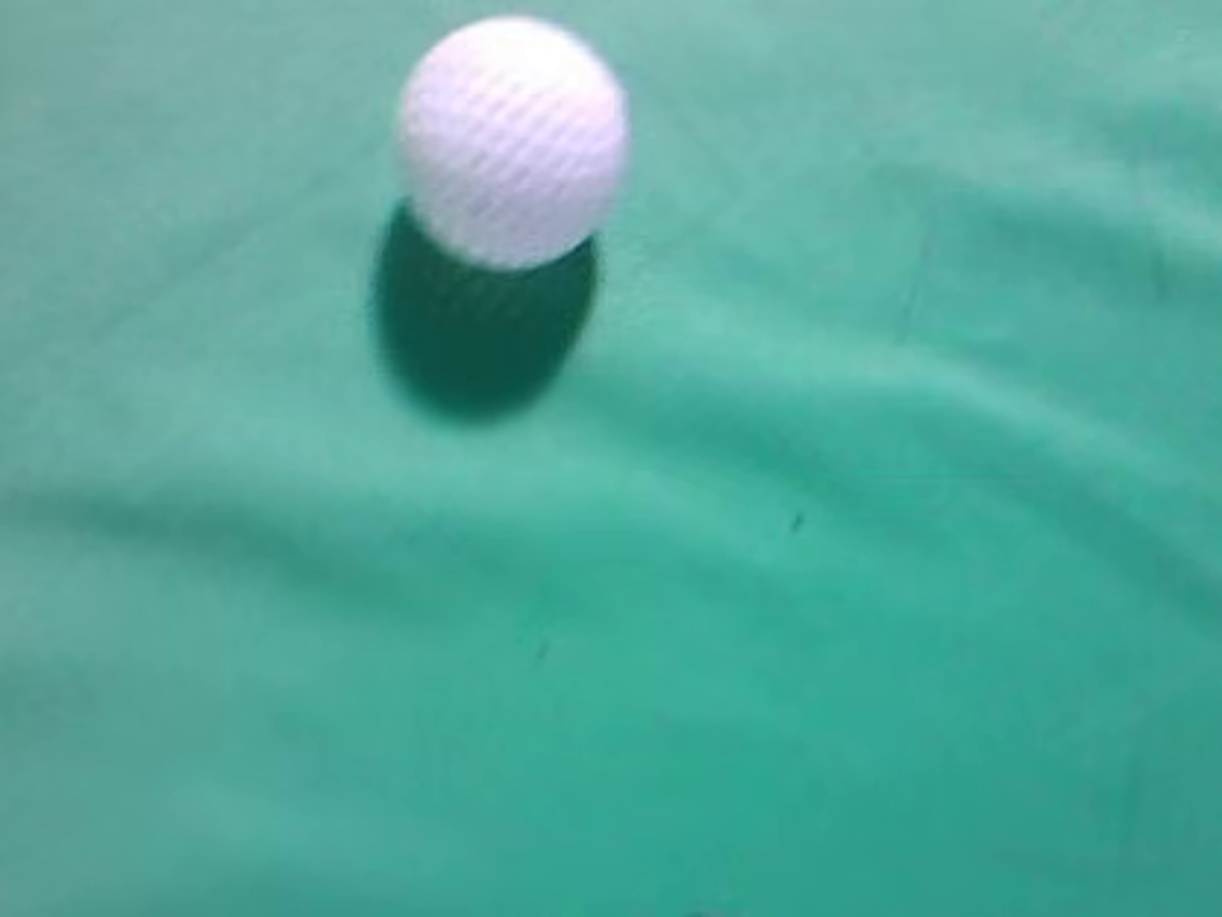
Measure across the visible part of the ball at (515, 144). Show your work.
True size ≈ 3.8 cm
Edge pixels: (398, 144), (627, 144)
Size in pixels = 627 − 398 = 229 px
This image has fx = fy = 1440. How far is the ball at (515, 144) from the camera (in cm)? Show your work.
Depth = focal length × true size ÷ size in pixels = 1440 × 3.8 ÷ 229 = 23.9 cm
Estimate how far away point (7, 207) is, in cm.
25.9
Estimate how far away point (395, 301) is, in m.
0.26
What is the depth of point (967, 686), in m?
0.27
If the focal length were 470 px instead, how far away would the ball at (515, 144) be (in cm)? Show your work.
Depth = focal length × true size ÷ size in pixels = 470 × 3.8 ÷ 229 = 7.8 cm
